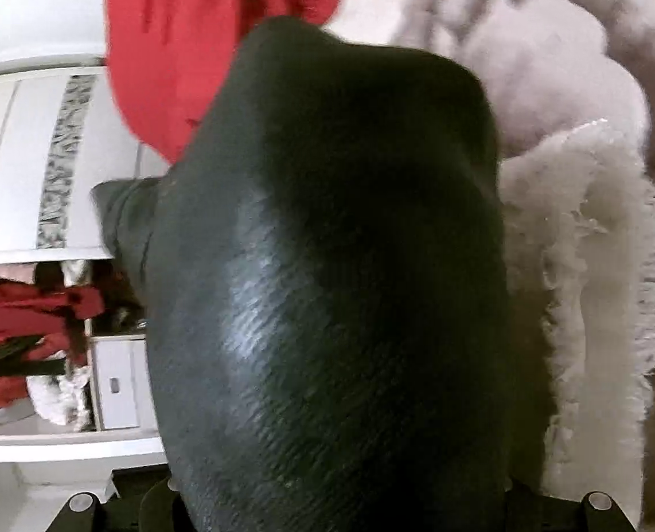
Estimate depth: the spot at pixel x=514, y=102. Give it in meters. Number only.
0.172
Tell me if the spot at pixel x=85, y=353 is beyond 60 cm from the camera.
yes
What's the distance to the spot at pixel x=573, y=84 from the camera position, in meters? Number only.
0.137
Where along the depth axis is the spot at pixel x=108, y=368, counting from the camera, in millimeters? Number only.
1537
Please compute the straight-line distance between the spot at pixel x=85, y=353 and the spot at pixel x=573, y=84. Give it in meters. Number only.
2.032
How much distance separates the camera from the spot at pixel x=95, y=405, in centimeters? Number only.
148.2
